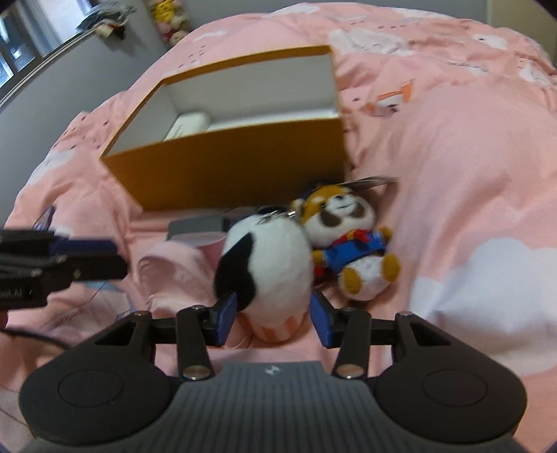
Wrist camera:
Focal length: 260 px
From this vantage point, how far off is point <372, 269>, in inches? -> 7.5in
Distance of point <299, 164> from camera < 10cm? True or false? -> false
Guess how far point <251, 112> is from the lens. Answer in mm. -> 428mm
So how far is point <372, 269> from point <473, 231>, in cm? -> 8.6cm
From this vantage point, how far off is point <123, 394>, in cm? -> 4.2cm
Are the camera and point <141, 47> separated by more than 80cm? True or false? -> true
